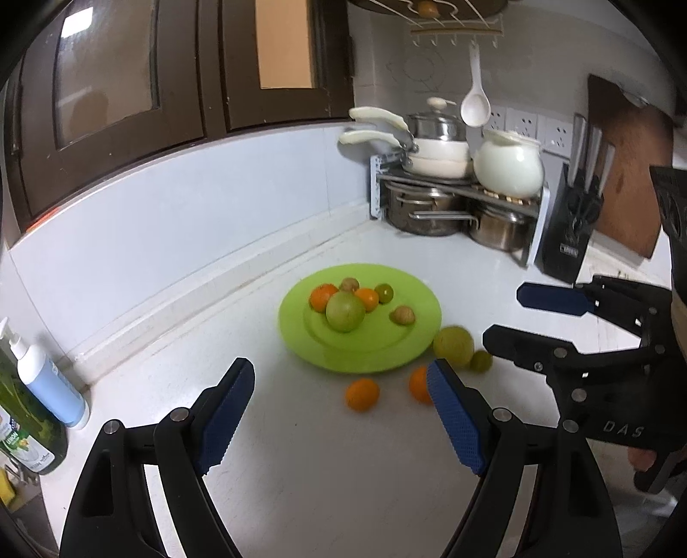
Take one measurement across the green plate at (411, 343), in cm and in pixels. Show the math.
Real size ≈ 21.7 cm
Edge pixels: (278, 313), (441, 324)
Apparent size = √((441 − 278)² + (324 − 313)²) = 163 px
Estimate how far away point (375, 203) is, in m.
0.620
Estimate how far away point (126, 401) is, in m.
0.244
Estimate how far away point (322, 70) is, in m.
0.457
